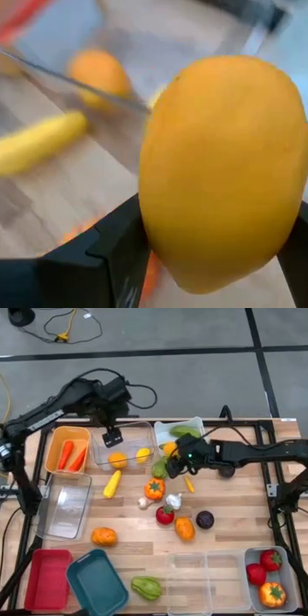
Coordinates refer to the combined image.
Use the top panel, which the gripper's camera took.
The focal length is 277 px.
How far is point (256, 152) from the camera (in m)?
0.07
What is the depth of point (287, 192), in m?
0.07
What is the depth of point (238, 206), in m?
0.07
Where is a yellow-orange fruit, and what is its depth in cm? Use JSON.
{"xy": [223, 167], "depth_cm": 6.9}
